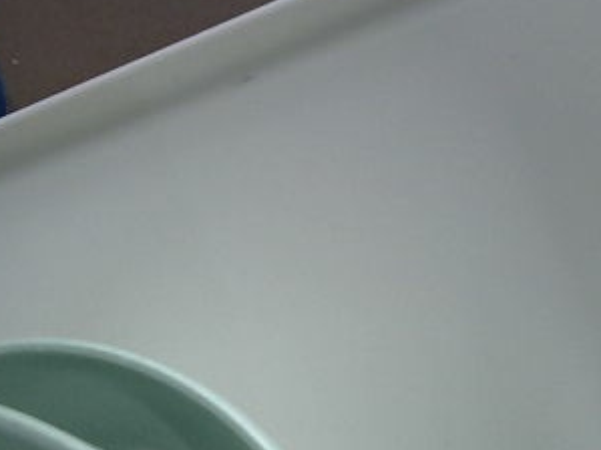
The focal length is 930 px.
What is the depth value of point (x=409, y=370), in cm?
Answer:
23.4 cm.
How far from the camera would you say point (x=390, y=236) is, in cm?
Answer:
Its depth is about 23.8 cm.
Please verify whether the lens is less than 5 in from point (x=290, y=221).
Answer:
no
